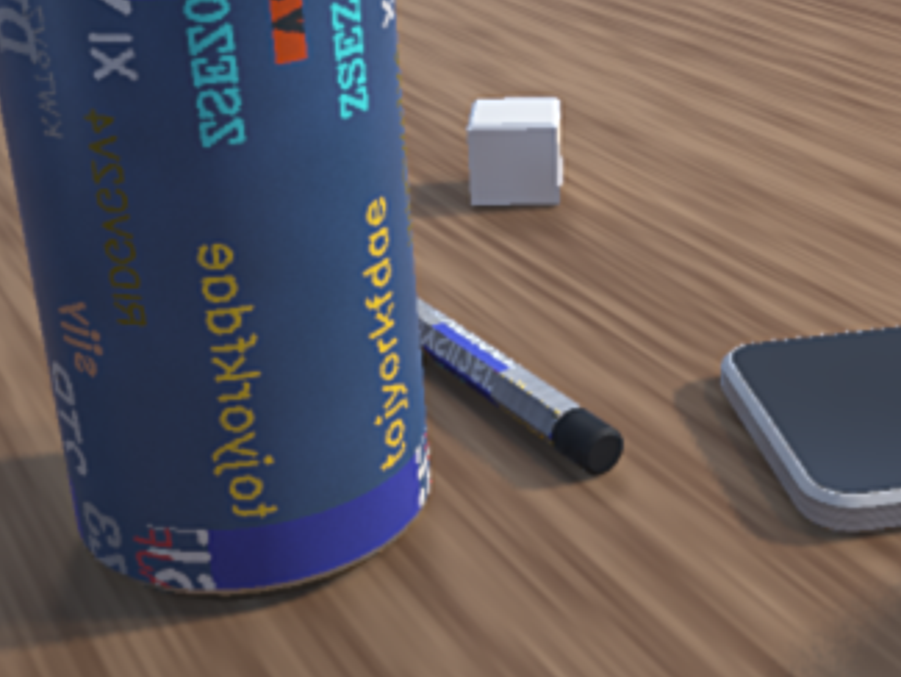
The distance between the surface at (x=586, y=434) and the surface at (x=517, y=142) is 15 centimetres.
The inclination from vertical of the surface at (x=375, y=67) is 0 degrees.
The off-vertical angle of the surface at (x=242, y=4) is 0 degrees.
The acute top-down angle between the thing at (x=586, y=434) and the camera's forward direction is 29 degrees.
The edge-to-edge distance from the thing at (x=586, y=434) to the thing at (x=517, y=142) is 6 centimetres.
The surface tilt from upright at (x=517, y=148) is 0 degrees.
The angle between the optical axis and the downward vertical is 65 degrees.
